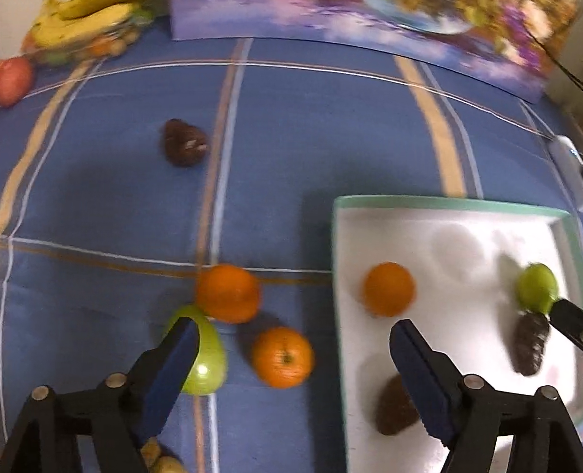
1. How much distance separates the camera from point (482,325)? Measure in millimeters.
Estimated at 186 millimeters.
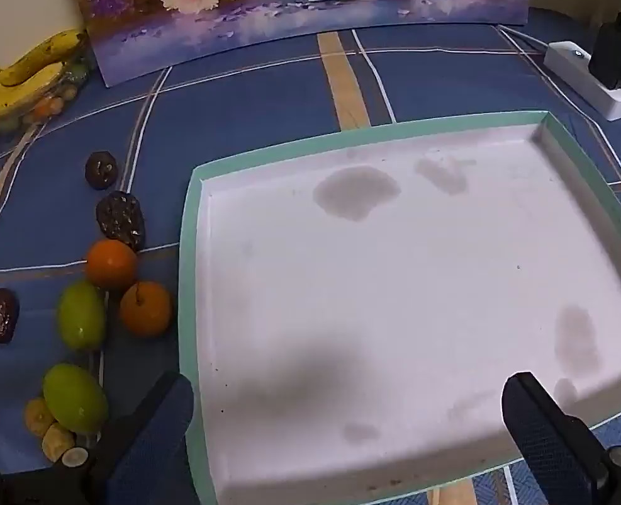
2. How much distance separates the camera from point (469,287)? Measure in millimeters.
Estimated at 214 millimeters.
